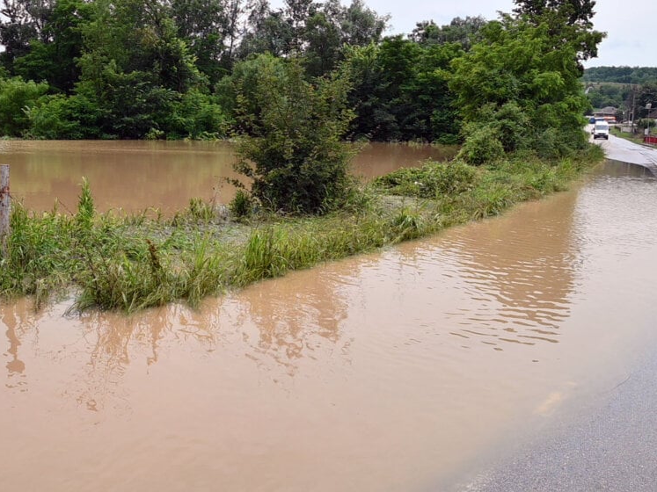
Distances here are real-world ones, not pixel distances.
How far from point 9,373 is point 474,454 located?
3872 millimetres

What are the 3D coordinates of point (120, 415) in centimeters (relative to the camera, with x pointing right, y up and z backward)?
(-156, -127, -468)

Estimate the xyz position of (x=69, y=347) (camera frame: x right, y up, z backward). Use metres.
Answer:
(-2.45, -0.96, -5.88)

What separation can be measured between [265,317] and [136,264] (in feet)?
6.21

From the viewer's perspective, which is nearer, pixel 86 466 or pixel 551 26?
pixel 86 466

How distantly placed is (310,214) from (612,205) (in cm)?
933

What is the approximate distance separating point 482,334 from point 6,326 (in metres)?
4.90

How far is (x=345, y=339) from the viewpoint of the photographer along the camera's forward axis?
21.0 feet

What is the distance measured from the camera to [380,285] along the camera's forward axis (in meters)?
8.37

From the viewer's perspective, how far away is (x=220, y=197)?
15565mm

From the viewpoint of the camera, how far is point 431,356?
5.99 m

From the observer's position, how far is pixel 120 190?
16471 mm

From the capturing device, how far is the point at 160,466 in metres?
4.04

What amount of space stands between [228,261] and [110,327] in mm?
2091

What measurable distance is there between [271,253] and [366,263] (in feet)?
5.62

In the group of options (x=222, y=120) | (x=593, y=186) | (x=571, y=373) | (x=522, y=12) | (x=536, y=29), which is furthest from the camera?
(x=222, y=120)

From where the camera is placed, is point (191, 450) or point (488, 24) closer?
point (191, 450)

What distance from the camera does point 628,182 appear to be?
23094 millimetres

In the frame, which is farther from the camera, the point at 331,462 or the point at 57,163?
the point at 57,163

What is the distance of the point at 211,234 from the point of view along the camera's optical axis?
1002 centimetres

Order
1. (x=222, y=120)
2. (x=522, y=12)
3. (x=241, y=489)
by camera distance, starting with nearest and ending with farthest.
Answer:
(x=241, y=489) → (x=522, y=12) → (x=222, y=120)

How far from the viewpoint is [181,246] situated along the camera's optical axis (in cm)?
906

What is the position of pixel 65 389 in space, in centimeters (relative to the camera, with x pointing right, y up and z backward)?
(-213, -117, -506)
